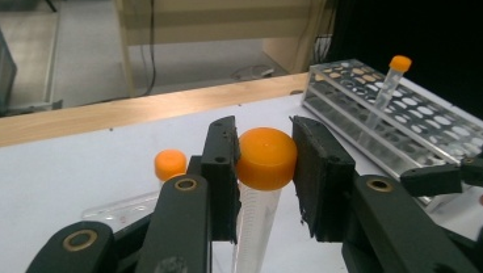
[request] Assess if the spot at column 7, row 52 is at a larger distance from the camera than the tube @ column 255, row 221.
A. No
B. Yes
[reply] B.
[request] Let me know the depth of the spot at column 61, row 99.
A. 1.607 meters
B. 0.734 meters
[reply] A.
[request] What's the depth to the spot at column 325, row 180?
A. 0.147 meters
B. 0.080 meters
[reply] B.
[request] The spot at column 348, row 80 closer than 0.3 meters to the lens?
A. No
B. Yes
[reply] A.
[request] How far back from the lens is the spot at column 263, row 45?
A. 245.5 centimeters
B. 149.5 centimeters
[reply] A.
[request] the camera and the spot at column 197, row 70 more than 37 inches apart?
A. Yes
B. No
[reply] A.
